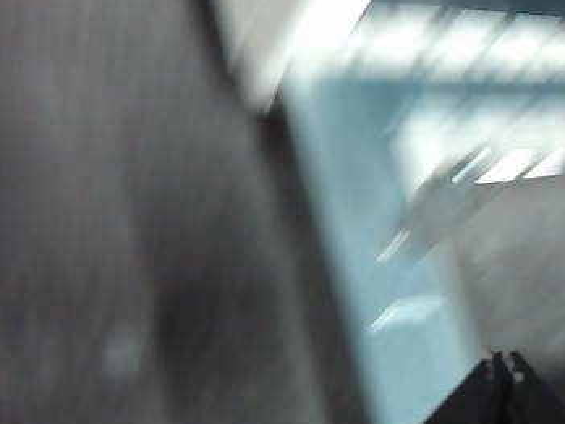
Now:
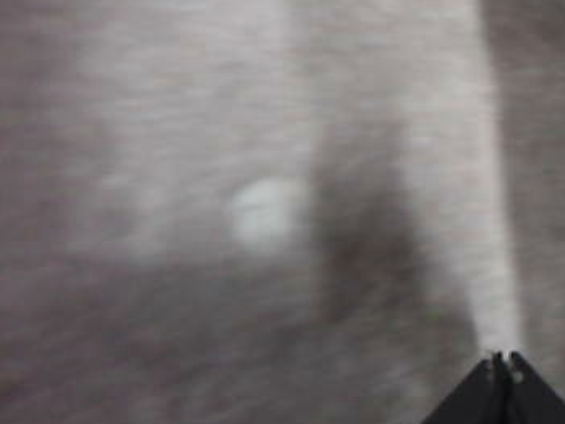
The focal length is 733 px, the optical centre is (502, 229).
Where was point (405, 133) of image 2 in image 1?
[222, 284]
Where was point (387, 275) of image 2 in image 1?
[215, 379]
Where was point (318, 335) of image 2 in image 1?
out of view
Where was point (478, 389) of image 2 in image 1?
on the gripper
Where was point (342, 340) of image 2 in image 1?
out of view
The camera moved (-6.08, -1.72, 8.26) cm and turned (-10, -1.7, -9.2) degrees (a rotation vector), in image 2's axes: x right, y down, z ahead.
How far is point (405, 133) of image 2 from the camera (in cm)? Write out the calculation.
Match in image 1: (222, 284)
Lens distortion: small
Corrected for the turn = (222, 284) rotated by (10, 1.7, 9.2) degrees = (250, 113)
Parallax in x = 250 - 405 = -155 px
Pixels from centre = 250 - 502 = -252 px
Depth = (focal length * move right - pixels from centre * move ahead) / parallax = (733 * (-6.08) - (-252) * 8.26) / (-155) = (-4456.64 - (-2081.52)) / (-155) = -2375.12 / (-155) = 15.3 cm
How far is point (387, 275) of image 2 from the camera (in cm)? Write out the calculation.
Match in image 1: (215, 379)
Lens distortion: small
Corrected for the turn = (215, 379) rotated by (10, 1.7, 9.2) degrees = (234, 204)
Parallax in x = 234 - 387 = -153 px
Pixels from centre = 234 - 502 = -268 px
Depth = (focal length * move right - pixels from centre * move ahead) / parallax = (733 * (-6.08) - (-268) * 8.26) / (-153) = (-4456.64 - (-2213.68)) / (-153) = -2242.96 / (-153) = 14.7 cm
